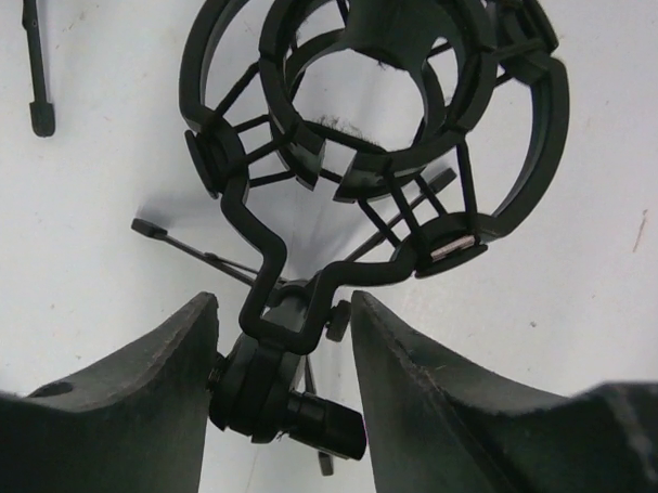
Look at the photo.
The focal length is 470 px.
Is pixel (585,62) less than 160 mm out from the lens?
no
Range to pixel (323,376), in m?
0.297 m or so.
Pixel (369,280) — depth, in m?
It's about 0.110 m away.
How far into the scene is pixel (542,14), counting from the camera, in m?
Looks like 0.124 m.
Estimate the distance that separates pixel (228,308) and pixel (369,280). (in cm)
Best guess: 20.4 cm.
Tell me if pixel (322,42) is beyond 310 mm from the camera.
no
